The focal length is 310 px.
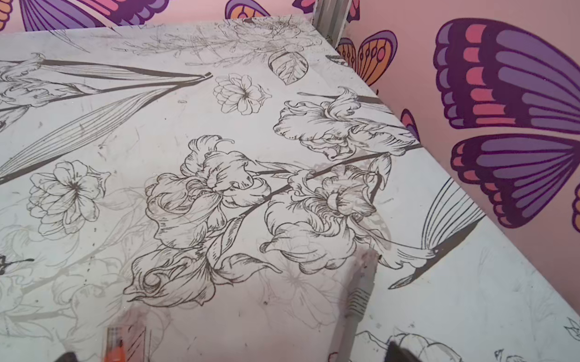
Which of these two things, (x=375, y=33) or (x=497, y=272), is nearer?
(x=497, y=272)

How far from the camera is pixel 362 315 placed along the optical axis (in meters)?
0.191

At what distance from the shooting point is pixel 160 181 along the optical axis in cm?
22.2

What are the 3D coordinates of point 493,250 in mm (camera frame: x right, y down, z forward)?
(136, 46, 243)

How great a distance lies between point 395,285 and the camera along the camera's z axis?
209 mm

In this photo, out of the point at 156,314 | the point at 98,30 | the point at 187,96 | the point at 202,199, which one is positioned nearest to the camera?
the point at 156,314

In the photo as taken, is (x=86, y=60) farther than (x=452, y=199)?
Yes

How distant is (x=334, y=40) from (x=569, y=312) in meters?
0.383

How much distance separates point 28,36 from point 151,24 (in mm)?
137

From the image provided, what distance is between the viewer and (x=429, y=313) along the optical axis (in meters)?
0.201

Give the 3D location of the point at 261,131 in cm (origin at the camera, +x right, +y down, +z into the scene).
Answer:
(-2.7, -4.0, 27.9)

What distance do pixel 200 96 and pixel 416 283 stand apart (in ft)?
0.756

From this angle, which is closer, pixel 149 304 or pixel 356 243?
pixel 149 304

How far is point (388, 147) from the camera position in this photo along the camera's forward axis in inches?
11.66

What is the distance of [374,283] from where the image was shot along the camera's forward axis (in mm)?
206

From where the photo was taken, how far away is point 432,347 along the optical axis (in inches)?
7.42

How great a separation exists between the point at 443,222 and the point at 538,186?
0.090 metres

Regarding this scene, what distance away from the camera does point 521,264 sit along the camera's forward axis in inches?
9.46

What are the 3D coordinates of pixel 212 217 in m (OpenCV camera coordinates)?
(-0.055, 0.024, 0.212)

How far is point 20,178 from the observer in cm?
19.6

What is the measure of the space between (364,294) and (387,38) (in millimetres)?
308

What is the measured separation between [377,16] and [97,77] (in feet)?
1.083

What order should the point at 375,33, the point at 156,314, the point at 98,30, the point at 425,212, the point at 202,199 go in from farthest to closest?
the point at 375,33
the point at 98,30
the point at 425,212
the point at 202,199
the point at 156,314
